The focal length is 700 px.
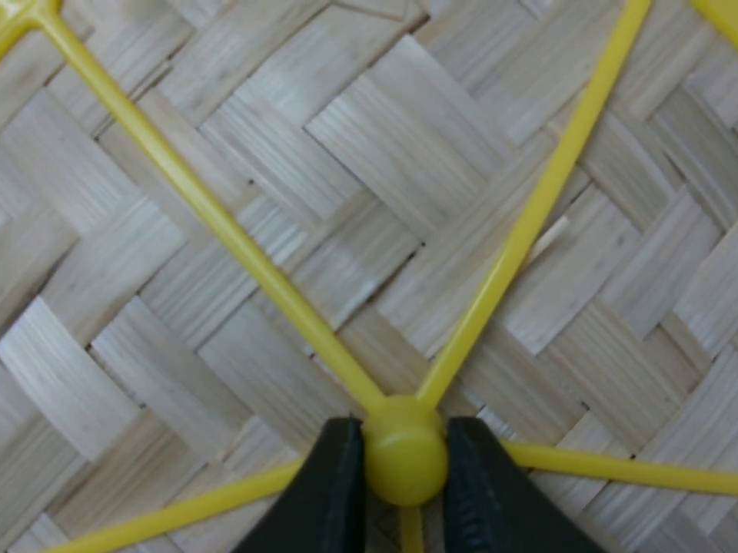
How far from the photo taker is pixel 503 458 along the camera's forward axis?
0.321 ft

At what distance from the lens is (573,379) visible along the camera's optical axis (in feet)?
0.407

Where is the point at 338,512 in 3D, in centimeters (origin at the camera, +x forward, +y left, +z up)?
(8.5, 0.4, -2.9)

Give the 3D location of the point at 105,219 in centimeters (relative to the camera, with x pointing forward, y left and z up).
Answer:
(12.6, 4.7, 1.0)

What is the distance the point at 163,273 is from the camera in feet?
0.413

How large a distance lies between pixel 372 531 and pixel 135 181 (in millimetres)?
74

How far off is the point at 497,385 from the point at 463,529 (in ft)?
0.109

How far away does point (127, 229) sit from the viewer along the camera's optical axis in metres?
0.126

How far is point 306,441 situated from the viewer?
0.124 metres

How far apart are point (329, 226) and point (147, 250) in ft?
0.108

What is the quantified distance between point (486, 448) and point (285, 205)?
2.19 inches

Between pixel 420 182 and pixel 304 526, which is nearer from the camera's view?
pixel 304 526

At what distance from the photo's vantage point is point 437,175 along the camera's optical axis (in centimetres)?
12.5

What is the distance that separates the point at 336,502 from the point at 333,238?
0.172 ft

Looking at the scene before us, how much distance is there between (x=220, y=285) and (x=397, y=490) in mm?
49

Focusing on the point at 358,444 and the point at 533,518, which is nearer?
the point at 533,518

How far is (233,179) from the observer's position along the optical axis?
126 millimetres

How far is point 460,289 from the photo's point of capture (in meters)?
0.124

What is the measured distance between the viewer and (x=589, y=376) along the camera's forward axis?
0.408ft

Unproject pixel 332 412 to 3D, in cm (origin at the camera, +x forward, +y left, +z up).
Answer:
(12.3, 0.6, -2.4)
